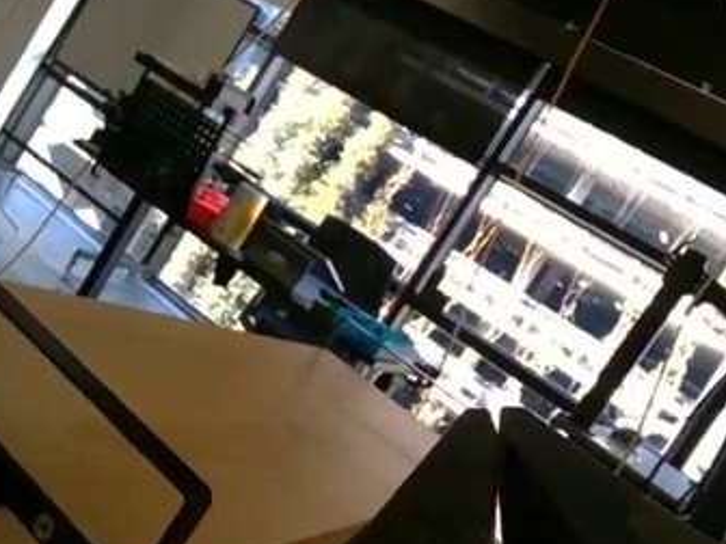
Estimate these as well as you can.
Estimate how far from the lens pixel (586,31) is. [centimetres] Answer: Close to 306.3 centimetres.
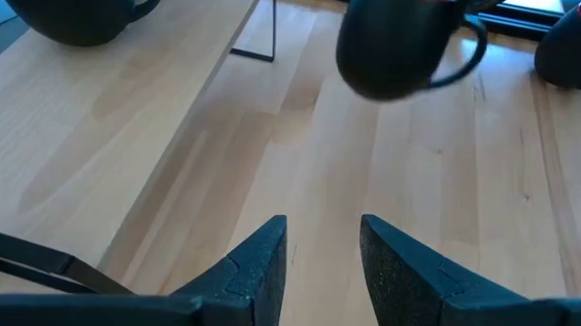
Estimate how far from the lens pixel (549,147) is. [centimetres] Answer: Close to 47.9 centimetres.
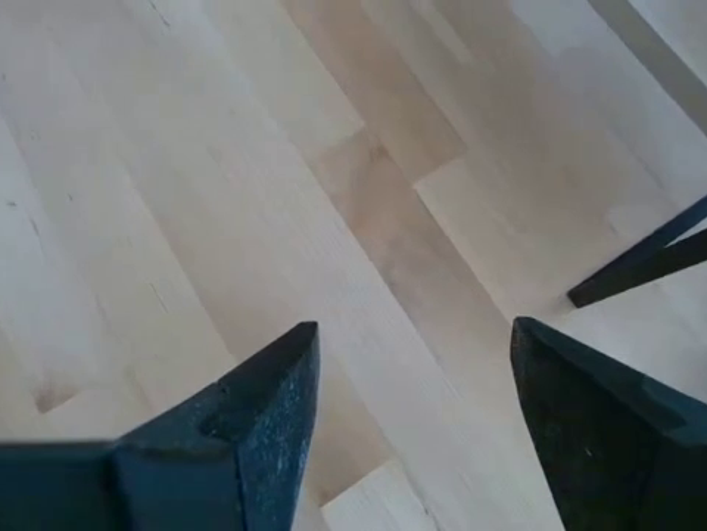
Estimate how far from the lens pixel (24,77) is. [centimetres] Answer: Close to 30.4 centimetres.
